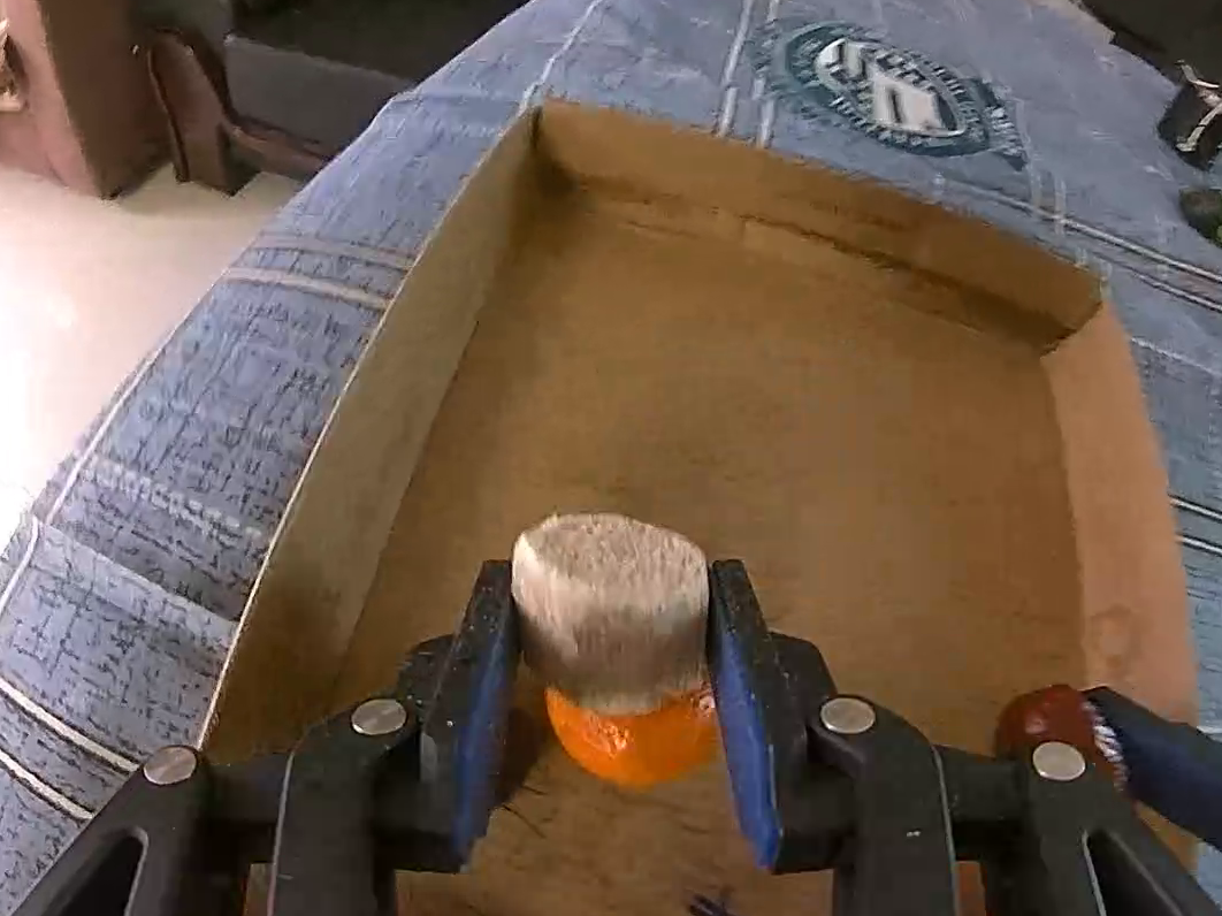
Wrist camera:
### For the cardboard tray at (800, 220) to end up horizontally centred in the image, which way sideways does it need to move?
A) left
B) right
A) left

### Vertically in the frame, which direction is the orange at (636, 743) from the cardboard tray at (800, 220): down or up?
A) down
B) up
A) down

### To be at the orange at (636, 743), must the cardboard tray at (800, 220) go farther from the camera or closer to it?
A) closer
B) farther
A) closer

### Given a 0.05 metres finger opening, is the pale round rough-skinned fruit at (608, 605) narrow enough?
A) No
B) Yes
B) Yes

